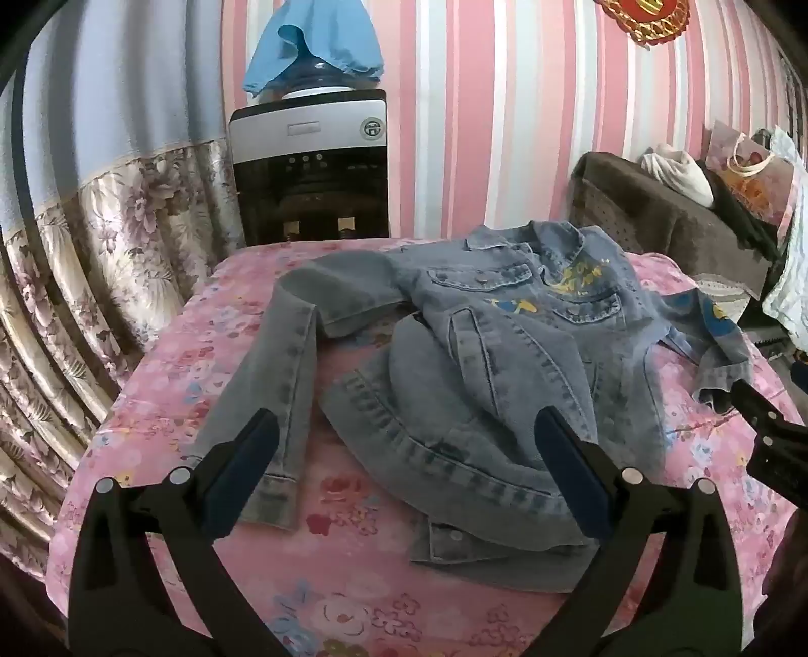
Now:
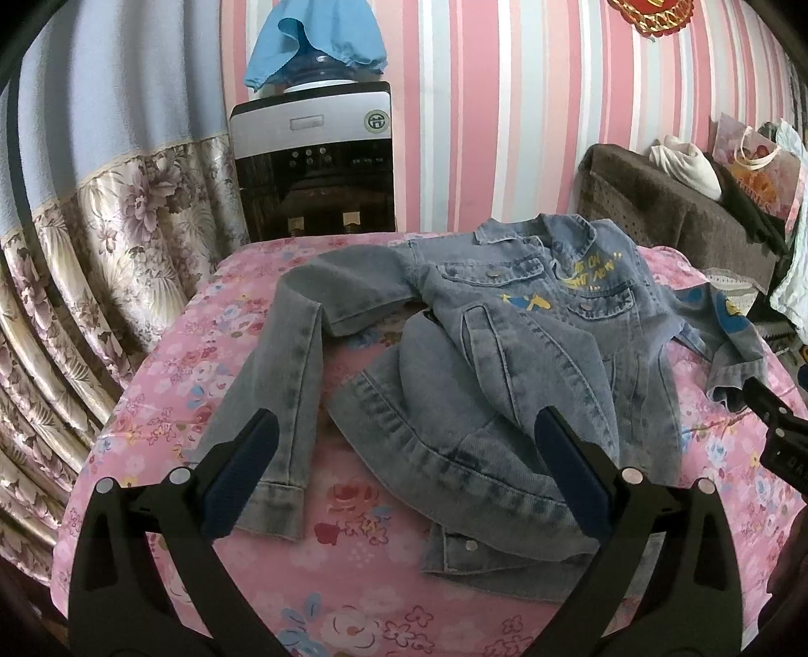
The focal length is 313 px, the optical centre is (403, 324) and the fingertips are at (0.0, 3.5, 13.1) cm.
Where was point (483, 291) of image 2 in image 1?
[471, 295]
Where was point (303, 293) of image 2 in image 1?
[298, 295]
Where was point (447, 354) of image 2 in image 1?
[434, 353]
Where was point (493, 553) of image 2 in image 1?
[477, 543]
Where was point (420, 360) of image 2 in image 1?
[409, 359]
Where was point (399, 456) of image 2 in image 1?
[388, 449]
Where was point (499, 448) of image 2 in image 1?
[481, 441]
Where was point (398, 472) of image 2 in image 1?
[387, 464]
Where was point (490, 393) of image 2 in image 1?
[473, 389]
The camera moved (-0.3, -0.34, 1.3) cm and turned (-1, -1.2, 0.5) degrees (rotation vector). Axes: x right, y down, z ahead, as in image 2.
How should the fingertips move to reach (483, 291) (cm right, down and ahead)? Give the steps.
In image 1: (471, 295)
Lens distortion: small
With the camera's turn undone = (471, 295) rotated by (1, 1.2, -0.5) degrees = (478, 289)
Shift in x = 478 - 483 = -5 px, too small to triangulate
Depth by eye ≈ 34.0 cm
Right of the camera ≈ 8.9 cm
Down from the camera ≈ -3.7 cm
From the fingertips = (right, down, depth) - fingertips = (8.9, -3.7, 34.0) - (0.0, 3.5, 13.1) = (8.9, -7.2, 20.9) cm
Between the fingers? no
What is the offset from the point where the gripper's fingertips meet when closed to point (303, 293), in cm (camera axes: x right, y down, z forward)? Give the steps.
In image 1: (298, 295)
Lens distortion: small
With the camera's turn undone = (298, 295) rotated by (1, 1.2, -0.5) degrees = (305, 291)
Shift in x = 305 - 303 = 2 px, too small to triangulate
Depth by eye ≈ 28.1 cm
Right of the camera ≈ -9.4 cm
Down from the camera ≈ -2.9 cm
From the fingertips = (right, down, depth) - fingertips = (-9.4, -2.9, 28.1) - (0.0, 3.5, 13.1) = (-9.4, -6.4, 15.0) cm
Between the fingers? no
